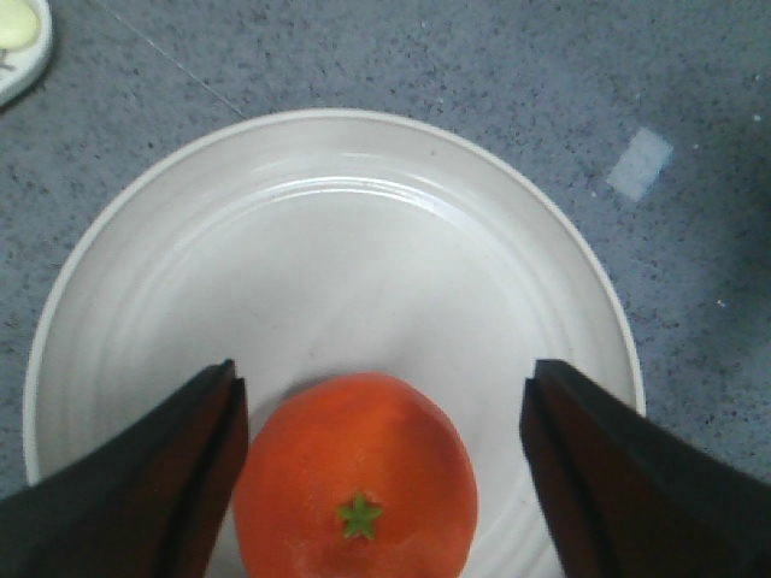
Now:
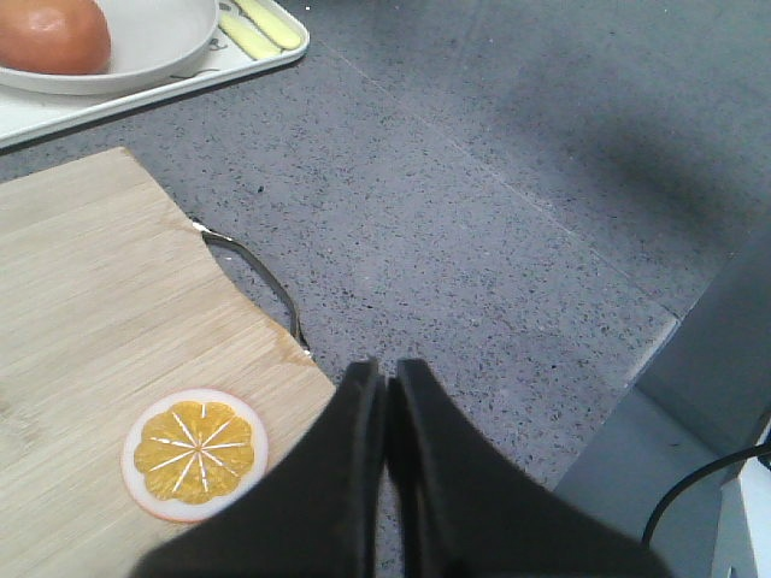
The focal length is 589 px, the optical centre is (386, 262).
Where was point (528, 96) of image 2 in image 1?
[514, 55]
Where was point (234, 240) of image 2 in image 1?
out of view
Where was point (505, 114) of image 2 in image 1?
[475, 115]
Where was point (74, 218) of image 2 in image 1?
out of view
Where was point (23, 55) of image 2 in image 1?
out of view
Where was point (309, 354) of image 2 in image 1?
out of view
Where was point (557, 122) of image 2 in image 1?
[568, 108]
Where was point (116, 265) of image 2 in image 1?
out of view
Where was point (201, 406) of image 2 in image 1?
out of view
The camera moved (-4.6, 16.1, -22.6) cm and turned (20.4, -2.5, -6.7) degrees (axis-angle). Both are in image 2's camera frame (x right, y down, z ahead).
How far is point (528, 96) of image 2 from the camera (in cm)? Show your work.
Same point in image 1: (514, 55)
Lens distortion: small
Corrected for the turn = (514, 55) rotated by (-20.4, 2.5, 6.7) degrees = (544, 288)
Shift in y = 288 − 96 = 192 px
Pixels from centre = 288 − 262 = 26 px
Depth = (focal length × move down − pixels from centre × move ahead) ÷ shift = (589 × 16.1 − 26 × (-22.6)) ÷ 192 = (9482.9 − (-587.6)) ÷ 192 = 10070.5 ÷ 192 = 52.5 cm
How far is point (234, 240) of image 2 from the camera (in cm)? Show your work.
Same point in image 1: out of view, so can't triangulate
Depth by eye ≈ 34.9 cm
